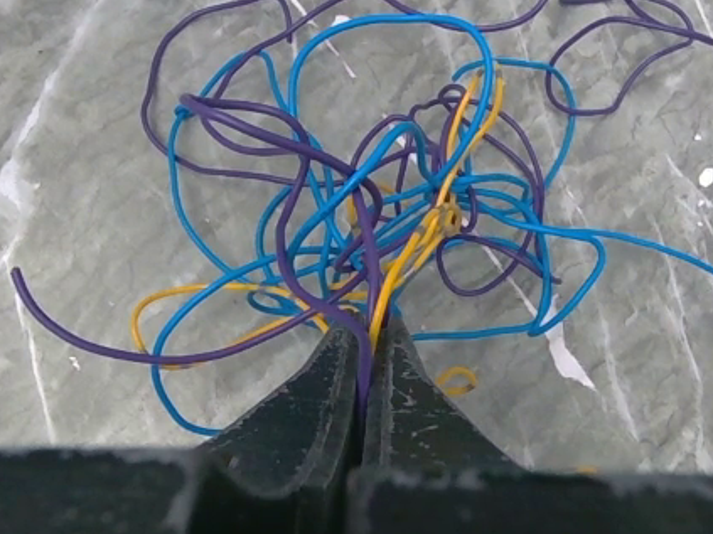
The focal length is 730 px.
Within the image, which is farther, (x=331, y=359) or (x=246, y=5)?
(x=246, y=5)

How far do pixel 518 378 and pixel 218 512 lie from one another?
202 millimetres

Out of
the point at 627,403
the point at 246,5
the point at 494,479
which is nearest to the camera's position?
the point at 494,479

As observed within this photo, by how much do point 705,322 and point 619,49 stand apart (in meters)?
0.105

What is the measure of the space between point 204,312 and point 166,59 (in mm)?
87

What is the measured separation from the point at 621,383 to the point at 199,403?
5.27 inches

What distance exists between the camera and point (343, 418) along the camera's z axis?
92 millimetres

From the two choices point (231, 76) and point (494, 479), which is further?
point (231, 76)

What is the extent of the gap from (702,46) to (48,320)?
0.816ft

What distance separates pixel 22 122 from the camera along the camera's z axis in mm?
238

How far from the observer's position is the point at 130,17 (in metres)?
0.250

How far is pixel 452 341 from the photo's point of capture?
23.3 centimetres

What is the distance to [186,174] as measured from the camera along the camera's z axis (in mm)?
239

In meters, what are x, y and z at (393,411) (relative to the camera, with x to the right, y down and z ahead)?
(0.005, 0.018, 0.093)

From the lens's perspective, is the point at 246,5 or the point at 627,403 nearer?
the point at 627,403

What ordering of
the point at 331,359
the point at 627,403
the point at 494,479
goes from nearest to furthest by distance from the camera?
the point at 494,479
the point at 331,359
the point at 627,403

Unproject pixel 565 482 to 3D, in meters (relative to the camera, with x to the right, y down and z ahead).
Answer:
(0.010, 0.010, 0.034)

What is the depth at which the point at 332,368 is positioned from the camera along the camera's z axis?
0.365ft

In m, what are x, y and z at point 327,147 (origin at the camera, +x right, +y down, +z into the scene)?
(-0.009, -0.040, 0.244)

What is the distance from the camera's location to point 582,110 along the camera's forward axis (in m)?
0.255

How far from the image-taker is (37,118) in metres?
0.239

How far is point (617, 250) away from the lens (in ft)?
0.802

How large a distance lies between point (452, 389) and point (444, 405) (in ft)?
0.445
